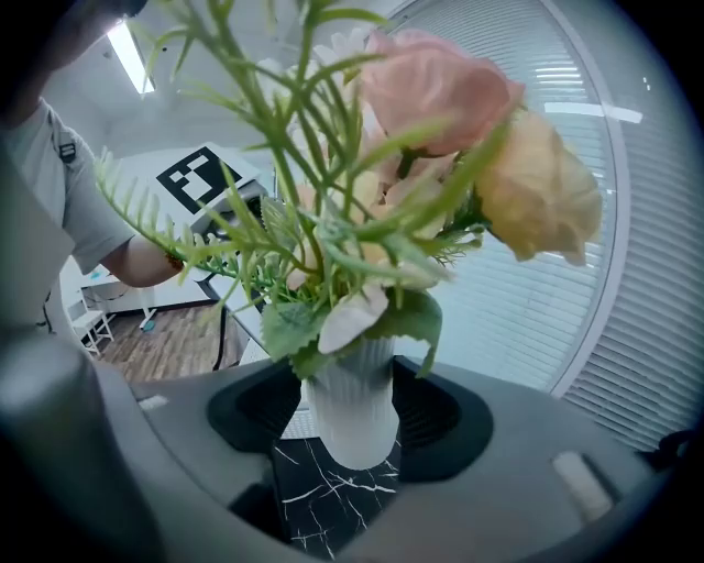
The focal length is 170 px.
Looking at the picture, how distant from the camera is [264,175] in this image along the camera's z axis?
2.260 metres

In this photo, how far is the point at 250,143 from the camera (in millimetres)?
1995
